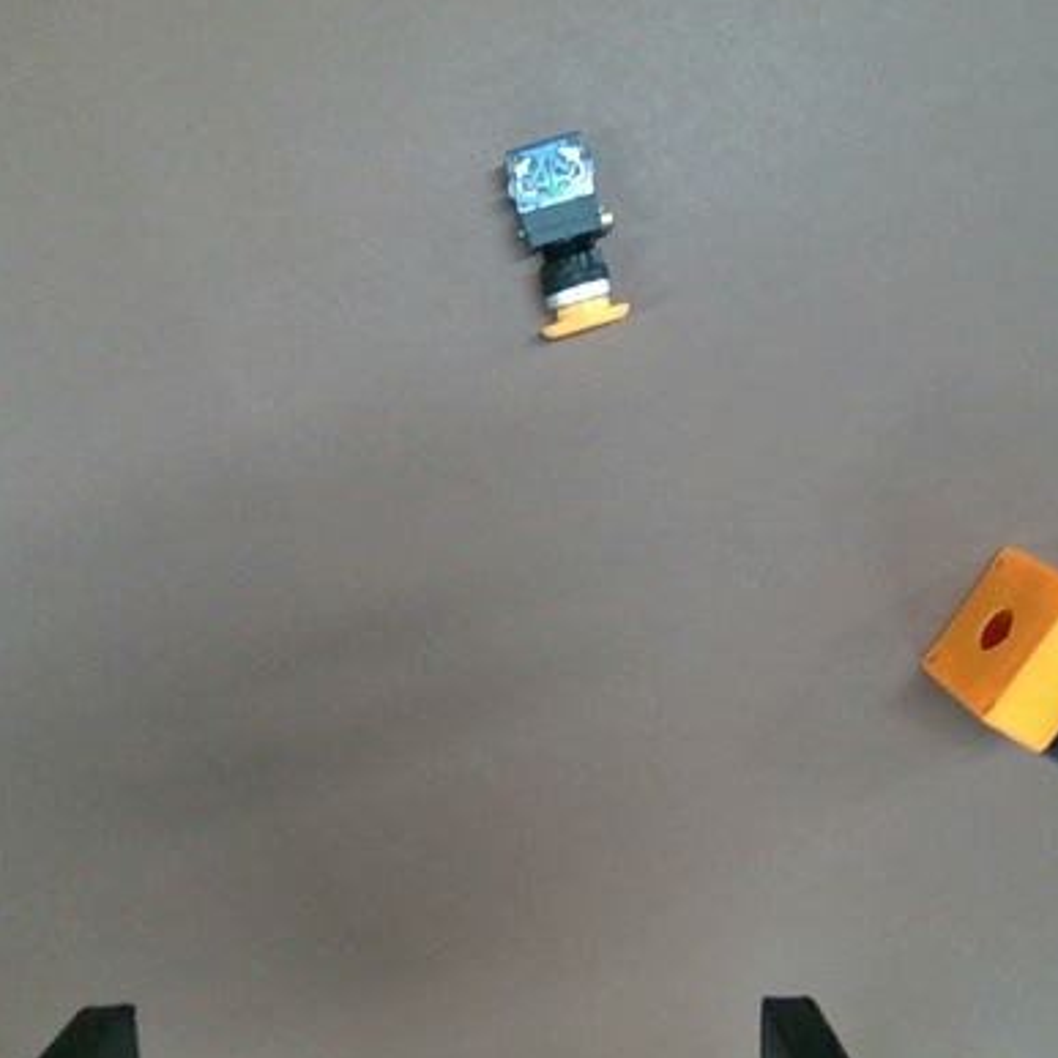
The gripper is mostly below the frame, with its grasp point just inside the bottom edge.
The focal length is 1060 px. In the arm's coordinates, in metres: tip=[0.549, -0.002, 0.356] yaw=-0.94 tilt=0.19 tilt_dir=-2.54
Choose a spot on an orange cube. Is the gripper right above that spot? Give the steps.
Orange cube: at (1056, 660)
Spot straight below the gripper: (492, 535)
Error right in the picture ~ 0.244 m
Error up in the picture ~ -0.043 m
Picture right, in the arm's axes = (cos(yaw), sin(yaw)) = (cos(-0.94), sin(-0.94)) = (0.590, -0.808)
Picture up, in the arm's axes = (-sin(yaw), cos(yaw)) = (0.808, 0.590)
Move = error right * picture right + error up * picture up = 0.244 * (0.590, -0.808) + (-0.043) * (0.808, 0.590) = (0.109, -0.223) m
Goal = tip + move = (0.549, -0.002) + (0.109, -0.223) = (0.658, -0.225) m
Distance to move = sqrt(0.109**2 + (-0.223)**2) = 0.248 m
Lined up (within 0.02 m)? 0.248 >= 0.02, so no
